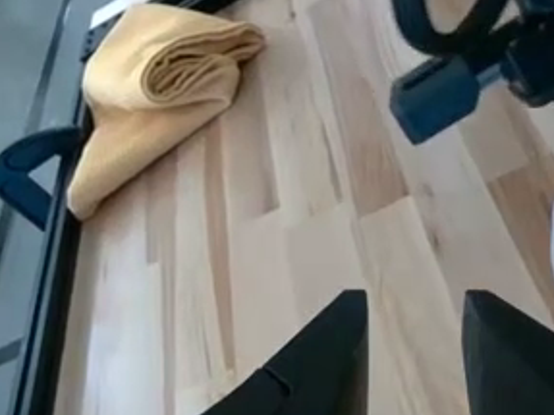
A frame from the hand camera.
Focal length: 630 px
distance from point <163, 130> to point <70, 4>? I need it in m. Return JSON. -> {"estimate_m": 3.571}
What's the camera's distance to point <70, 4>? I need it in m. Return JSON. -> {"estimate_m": 3.776}
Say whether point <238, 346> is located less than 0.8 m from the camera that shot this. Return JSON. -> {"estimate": true}
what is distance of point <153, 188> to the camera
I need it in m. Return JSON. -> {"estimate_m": 0.536}
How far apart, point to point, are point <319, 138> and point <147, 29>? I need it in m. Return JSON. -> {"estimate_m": 0.247}
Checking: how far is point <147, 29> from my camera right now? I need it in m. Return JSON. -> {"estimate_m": 0.618}
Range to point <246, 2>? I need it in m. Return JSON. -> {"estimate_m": 0.667}
